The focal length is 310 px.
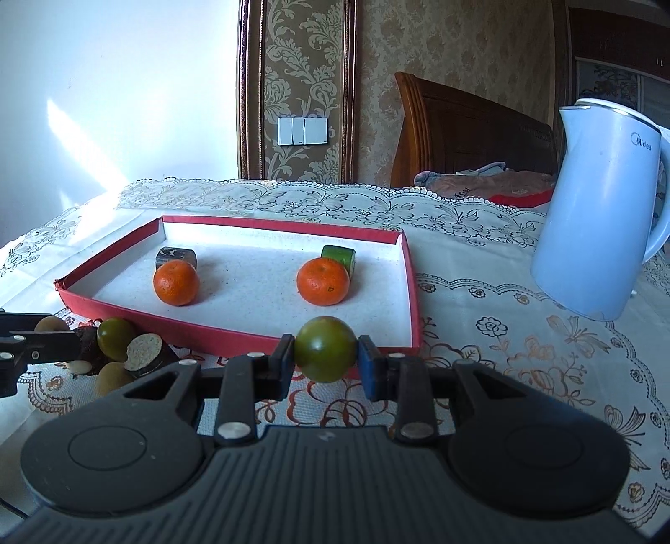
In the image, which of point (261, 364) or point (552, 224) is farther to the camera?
point (552, 224)

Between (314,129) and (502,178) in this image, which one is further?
(502,178)

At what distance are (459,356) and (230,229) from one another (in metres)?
0.29

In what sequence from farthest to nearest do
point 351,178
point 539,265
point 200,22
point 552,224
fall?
1. point 351,178
2. point 200,22
3. point 539,265
4. point 552,224

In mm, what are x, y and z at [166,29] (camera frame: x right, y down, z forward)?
(-467, -694, 626)

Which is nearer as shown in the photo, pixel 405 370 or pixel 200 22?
pixel 405 370

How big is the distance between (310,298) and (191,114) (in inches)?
31.80

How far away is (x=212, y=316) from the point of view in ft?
0.82

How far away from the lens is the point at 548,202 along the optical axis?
1.20 metres

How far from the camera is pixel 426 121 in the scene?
3.582 feet

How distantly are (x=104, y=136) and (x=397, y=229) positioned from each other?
0.87 meters

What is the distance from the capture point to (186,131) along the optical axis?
0.81 m

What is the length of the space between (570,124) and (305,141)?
831 mm

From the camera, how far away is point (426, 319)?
0.26 metres

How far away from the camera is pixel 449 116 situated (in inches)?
45.92

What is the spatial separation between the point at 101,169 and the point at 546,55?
2.90m

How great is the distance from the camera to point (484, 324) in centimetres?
24.7

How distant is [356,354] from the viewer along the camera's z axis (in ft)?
0.43

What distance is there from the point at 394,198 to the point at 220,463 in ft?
1.84

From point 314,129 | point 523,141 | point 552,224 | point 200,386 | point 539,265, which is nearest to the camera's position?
point 200,386

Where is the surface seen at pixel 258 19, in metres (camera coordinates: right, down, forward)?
(-0.199, -0.724, 0.692)

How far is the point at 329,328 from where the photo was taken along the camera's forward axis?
5.20 inches

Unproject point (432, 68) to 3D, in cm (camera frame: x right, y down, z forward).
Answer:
(47.6, -88.4, 113.8)
